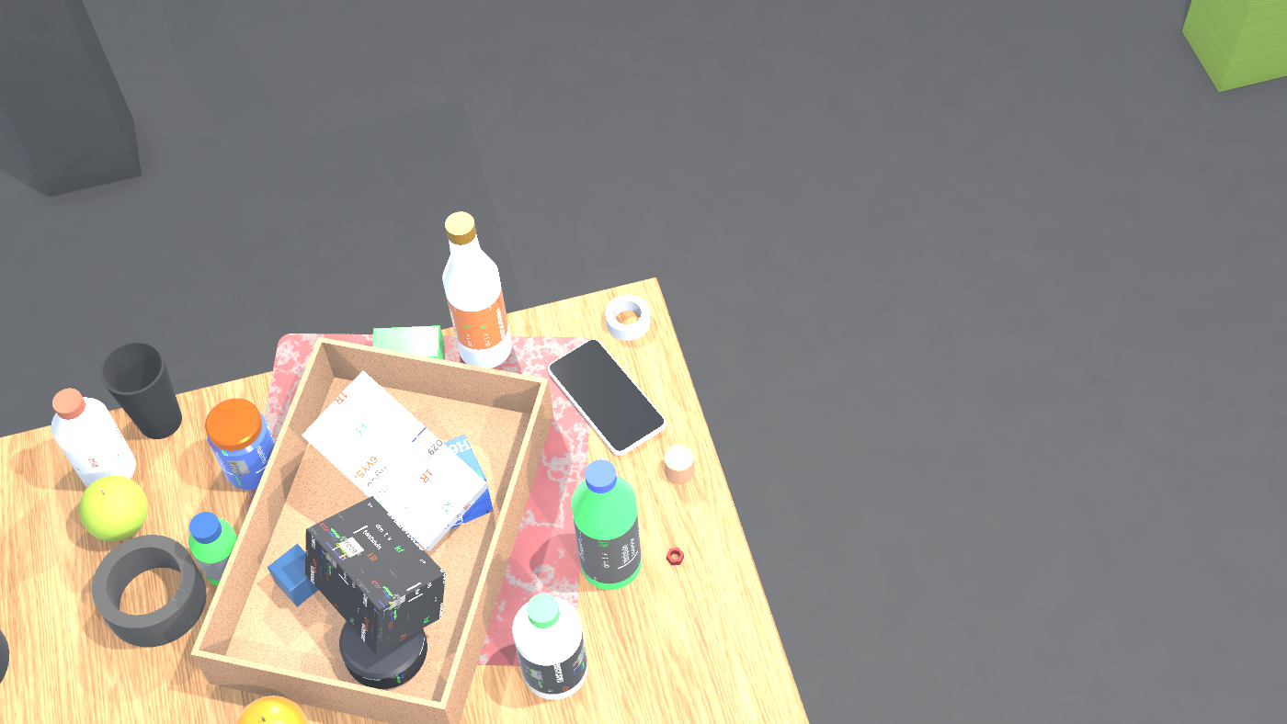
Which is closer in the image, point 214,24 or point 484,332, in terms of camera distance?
point 484,332

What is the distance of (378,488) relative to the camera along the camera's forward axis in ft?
5.744

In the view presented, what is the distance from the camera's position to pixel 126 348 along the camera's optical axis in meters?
1.854

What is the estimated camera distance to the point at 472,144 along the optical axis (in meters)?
3.101

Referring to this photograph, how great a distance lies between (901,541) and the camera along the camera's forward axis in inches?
104.20

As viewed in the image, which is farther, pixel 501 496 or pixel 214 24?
pixel 214 24

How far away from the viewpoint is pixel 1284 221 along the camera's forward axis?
2944 millimetres

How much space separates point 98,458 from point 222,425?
14.1 centimetres

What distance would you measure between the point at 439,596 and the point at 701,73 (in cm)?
167.7

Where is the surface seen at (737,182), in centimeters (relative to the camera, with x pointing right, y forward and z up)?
(16.5, 303.3, 31.4)

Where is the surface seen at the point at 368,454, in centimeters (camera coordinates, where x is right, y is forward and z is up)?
(-27.9, 175.7, -9.4)

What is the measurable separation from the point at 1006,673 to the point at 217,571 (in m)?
1.243

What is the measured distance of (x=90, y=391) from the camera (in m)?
2.847

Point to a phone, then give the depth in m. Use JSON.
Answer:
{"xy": [607, 397], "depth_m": 1.912}

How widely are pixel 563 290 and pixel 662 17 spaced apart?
643 millimetres

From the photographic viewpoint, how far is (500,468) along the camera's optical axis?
1875mm

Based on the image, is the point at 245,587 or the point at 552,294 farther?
the point at 552,294

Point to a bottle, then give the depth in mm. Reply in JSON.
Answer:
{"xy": [607, 527], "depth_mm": 1681}

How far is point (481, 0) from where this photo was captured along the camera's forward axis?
3.292m
